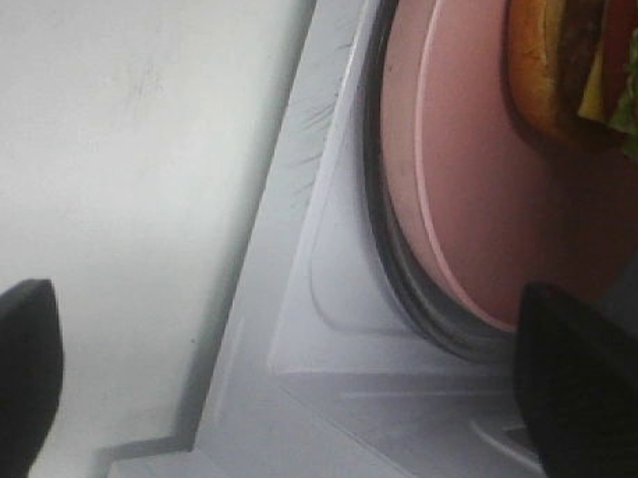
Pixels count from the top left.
The lateral offset of the plate at pixel (471, 162) from the gripper fingertips is 3 in to the right.
The gripper's remaining advance to be level with the burger at pixel (624, 36) is 6 in.
The arm's lateral step to align the jaws with the burger at pixel (624, 36) is 5 in to the right.
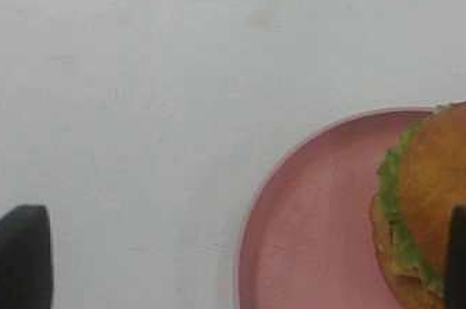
The gripper's remaining advance to be level with the pink round plate at pixel (321, 287) is 8 in.
